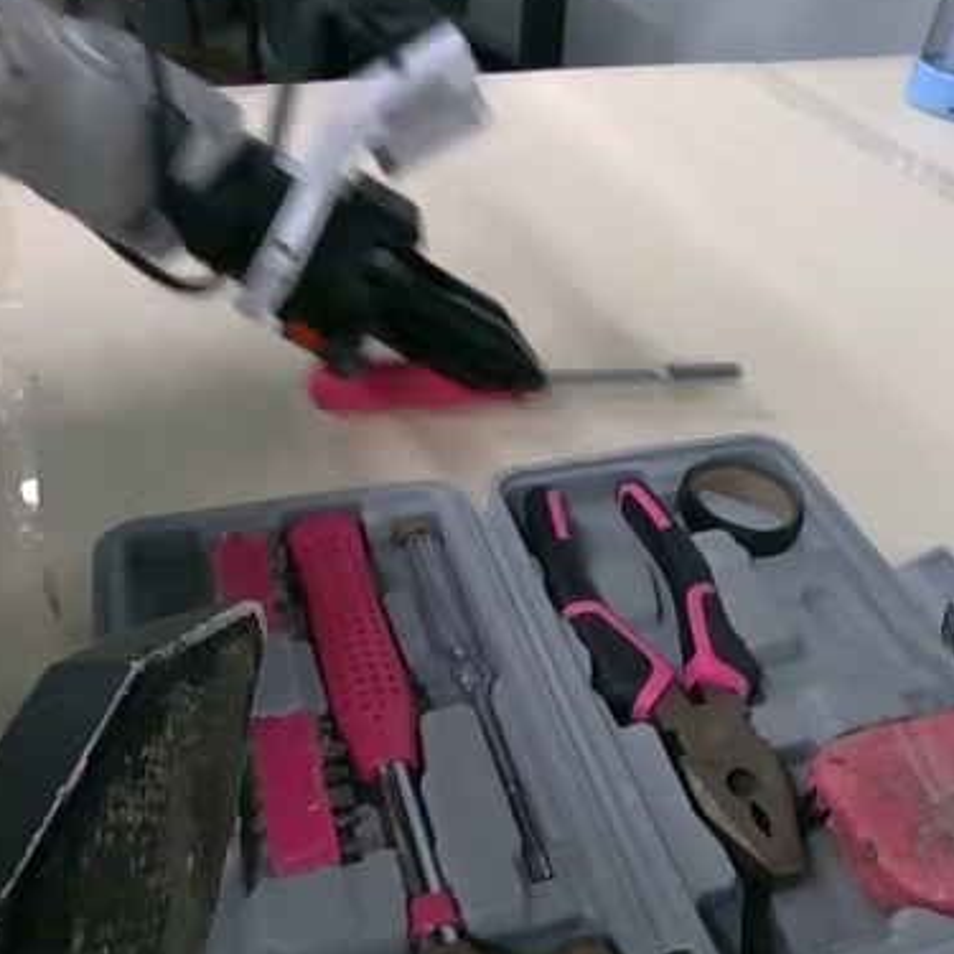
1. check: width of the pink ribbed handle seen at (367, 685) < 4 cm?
Yes.
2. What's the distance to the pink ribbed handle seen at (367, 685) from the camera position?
0.272 m or so.
